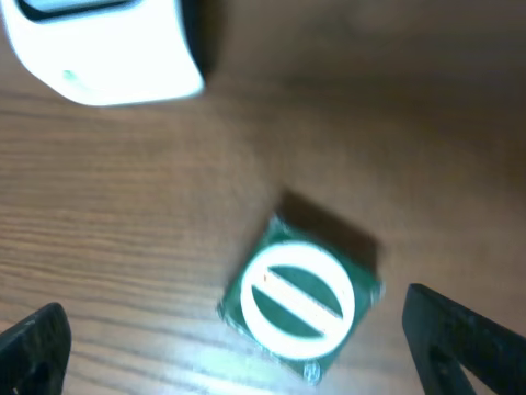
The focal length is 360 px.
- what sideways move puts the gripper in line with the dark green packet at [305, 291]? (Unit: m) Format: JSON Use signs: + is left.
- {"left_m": -0.040}
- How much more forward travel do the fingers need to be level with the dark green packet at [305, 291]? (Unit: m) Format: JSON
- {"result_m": 0.069}
